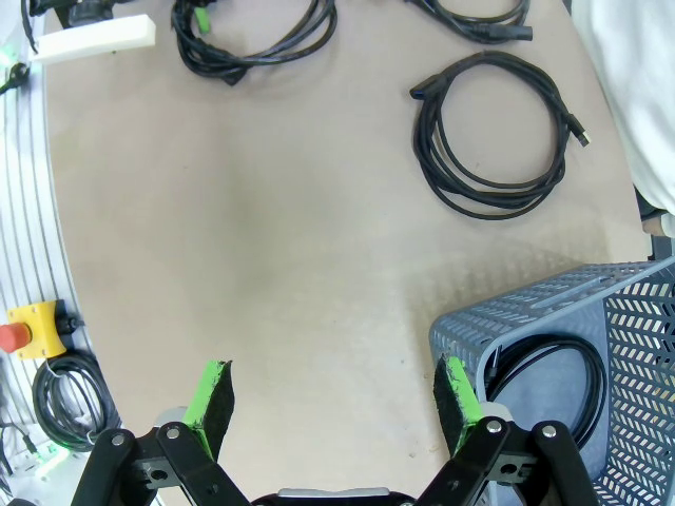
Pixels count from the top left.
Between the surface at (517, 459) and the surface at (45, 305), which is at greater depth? The surface at (45, 305)
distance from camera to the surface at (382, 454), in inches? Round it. 13 in
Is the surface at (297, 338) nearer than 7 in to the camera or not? No
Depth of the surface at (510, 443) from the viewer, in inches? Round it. 3 in
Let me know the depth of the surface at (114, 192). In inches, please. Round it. 12 in
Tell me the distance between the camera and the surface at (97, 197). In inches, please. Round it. 12 in
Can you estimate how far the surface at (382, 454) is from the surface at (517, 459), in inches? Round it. 11 in
